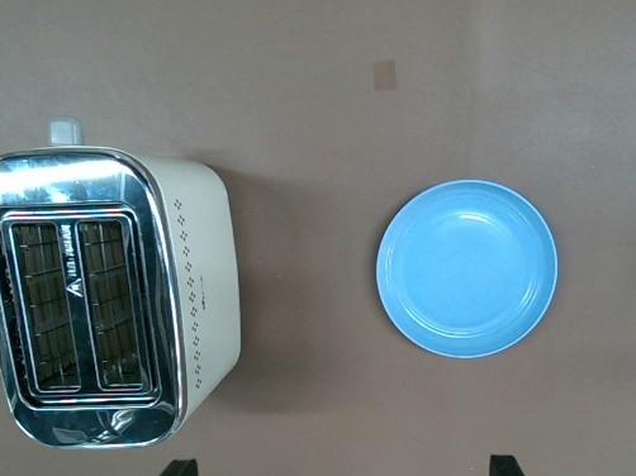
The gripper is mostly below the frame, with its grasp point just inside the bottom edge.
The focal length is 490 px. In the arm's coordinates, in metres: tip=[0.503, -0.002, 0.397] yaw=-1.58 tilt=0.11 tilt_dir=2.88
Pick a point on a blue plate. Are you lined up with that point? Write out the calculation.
Blue plate: at (466, 255)
Going straight down, the gripper lands at: (379, 271)
Error right in the image ≈ 0.098 m
Error up in the image ≈ 0.014 m
Image right, in the arm's axes = (cos(yaw), sin(yaw)) = (cos(-1.58), sin(-1.58)) = (-0.009, -1.000)
Image up, in the arm's axes = (-sin(yaw), cos(yaw)) = (1.000, -0.009)
Move = error right × image right + error up × image up = 0.098 × (-0.009, -1.000) + 0.014 × (1.000, -0.009) = (0.013, -0.098) m
New position = tip + move = (0.503, -0.002) + (0.013, -0.098) = (0.516, -0.100) m
Distance to move = √(0.013² + (-0.098)²) = 0.099 m
Lined up (within 0.02 m)? 0.099 ≥ 0.02, so no
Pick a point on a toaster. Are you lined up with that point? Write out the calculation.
Toaster: at (105, 244)
Going straight down, the gripper lands at: (379, 271)
Error right in the image ≈ -0.218 m
Error up in the image ≈ 0.049 m
Image right, in the arm's axes = (cos(yaw), sin(yaw)) = (cos(-1.58), sin(-1.58)) = (-0.009, -1.000)
Image up, in the arm's axes = (-sin(yaw), cos(yaw)) = (1.000, -0.009)
Move = error right × image right + error up × image up = -0.218 × (-0.009, -1.000) + 0.049 × (1.000, -0.009) = (0.051, 0.218) m
New position = tip + move = (0.503, -0.002) + (0.051, 0.218) = (0.554, 0.216) m
Distance to move = √(0.051² + 0.218²) = 0.224 m
Lined up (within 0.02 m)? 0.224 ≥ 0.02, so no
